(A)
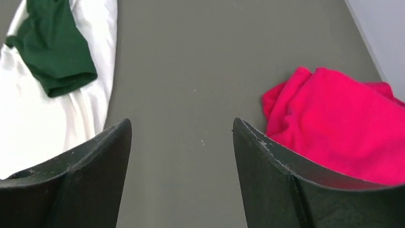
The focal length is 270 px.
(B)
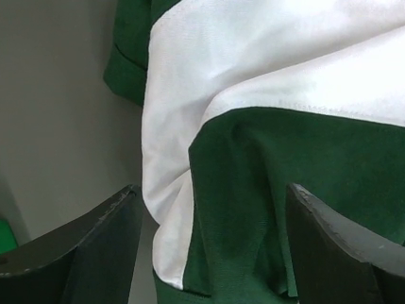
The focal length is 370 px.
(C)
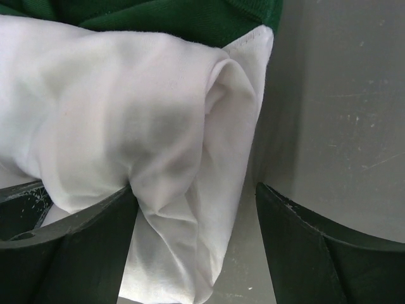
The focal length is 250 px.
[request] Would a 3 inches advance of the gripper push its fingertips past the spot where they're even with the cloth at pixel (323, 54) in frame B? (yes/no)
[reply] no
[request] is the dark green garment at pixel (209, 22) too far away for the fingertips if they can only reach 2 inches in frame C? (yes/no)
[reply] yes
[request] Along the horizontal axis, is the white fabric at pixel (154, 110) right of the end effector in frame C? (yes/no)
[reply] no
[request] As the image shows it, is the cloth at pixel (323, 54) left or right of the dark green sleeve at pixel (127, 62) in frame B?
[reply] right
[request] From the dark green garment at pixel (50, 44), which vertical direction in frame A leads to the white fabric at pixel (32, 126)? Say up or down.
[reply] down
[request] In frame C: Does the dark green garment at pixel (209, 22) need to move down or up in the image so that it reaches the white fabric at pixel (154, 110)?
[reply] down
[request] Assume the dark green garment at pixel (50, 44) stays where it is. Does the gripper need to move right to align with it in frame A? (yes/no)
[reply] no
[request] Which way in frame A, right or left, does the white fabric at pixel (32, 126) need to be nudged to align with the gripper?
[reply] right
